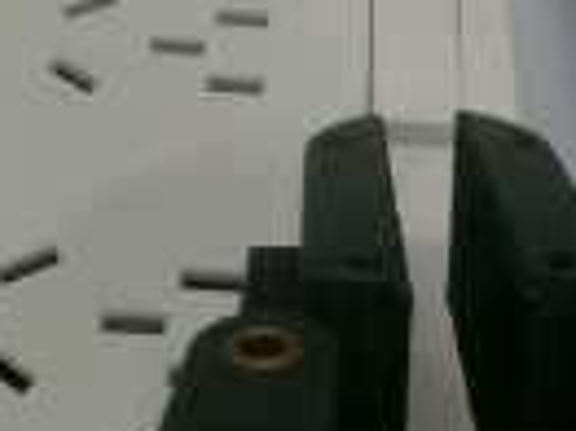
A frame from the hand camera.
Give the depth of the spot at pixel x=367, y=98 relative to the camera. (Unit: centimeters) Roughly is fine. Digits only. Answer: 14
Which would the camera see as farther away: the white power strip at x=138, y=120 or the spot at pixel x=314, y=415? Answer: white power strip at x=138, y=120
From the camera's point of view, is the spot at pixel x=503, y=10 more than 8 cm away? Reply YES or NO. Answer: YES.
